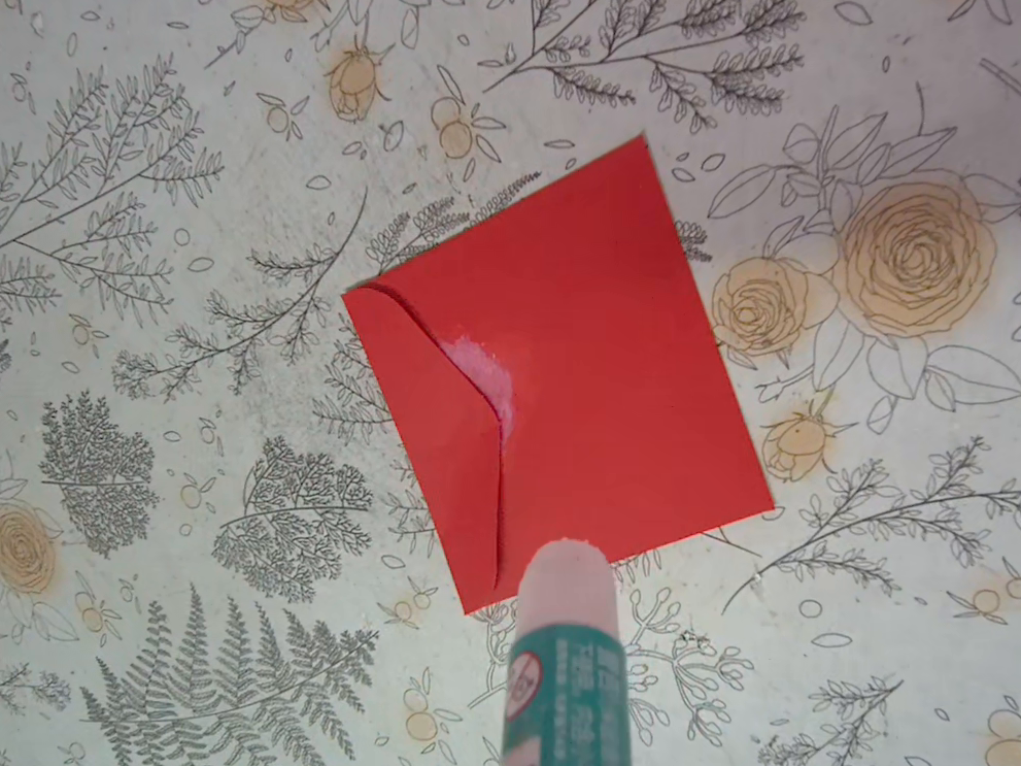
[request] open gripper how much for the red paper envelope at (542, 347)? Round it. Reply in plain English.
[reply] A grasp on the red paper envelope at (542, 347) requires a jaw opening of about 10 cm.
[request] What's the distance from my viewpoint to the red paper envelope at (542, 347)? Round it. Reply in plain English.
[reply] The depth of the red paper envelope at (542, 347) is 21 cm.
